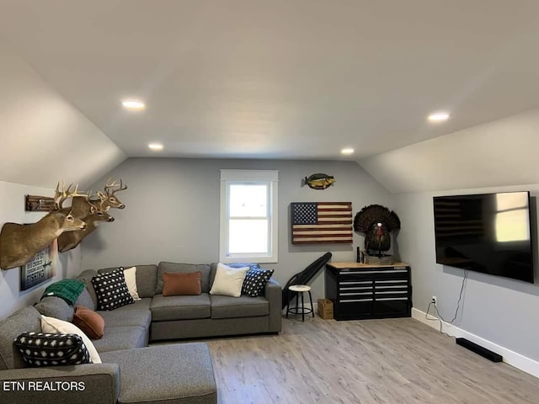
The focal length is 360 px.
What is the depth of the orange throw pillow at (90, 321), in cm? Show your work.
Edge pixels: (75, 307), (103, 334)
True size ≈ 35.5 cm
Size in pixels = sqrt((103 - 75)^2 + (334 - 307)^2) = 39 px
Distance = focal length * true size / size in pixels = 360 * 35.5 / 39 = 327.7 cm
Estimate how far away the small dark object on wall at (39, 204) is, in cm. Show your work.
Edge pixels: (24, 202), (54, 204)
True size ≈ 29.7 cm
Size in pixels = sqrt((54 - 24)^2 + (204 - 202)^2) = 30 px
Distance = focal length * true size / size in pixels = 360 * 29.7 / 30 = 356.4 cm
